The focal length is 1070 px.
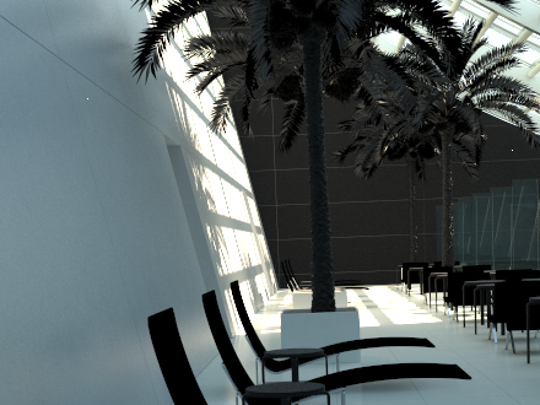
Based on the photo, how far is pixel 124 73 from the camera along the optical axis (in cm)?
1376

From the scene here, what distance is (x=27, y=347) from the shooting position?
623 centimetres

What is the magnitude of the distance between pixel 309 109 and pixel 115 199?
4.22m

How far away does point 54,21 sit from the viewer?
33.1 ft

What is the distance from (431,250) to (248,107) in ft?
61.0

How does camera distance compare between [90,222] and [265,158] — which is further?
[265,158]

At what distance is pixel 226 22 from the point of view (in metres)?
39.1

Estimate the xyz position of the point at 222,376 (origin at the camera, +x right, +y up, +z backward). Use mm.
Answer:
(-561, -2038, -12511)

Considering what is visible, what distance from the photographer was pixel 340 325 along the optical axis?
13.4m

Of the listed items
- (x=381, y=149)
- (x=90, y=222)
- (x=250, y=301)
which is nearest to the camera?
(x=90, y=222)

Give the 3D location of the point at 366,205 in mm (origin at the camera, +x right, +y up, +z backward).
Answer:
(3438, -138, -38597)

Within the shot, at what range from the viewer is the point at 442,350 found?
1444 cm

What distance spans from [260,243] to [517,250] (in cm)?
1376

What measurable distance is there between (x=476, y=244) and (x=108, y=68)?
54.7 feet

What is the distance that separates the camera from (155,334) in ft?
18.5

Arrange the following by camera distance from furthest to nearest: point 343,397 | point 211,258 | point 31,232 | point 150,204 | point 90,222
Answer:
point 211,258, point 150,204, point 90,222, point 343,397, point 31,232

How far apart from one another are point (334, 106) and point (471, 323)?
2059 cm

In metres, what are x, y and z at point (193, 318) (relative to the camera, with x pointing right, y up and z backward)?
(-0.98, -1.48, -13.67)

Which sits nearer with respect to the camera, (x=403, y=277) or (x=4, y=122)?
(x=4, y=122)

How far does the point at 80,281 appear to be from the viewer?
317 inches

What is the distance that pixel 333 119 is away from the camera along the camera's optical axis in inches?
1528

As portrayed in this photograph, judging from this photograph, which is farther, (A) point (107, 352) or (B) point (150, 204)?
(B) point (150, 204)

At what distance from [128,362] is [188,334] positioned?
3947 mm
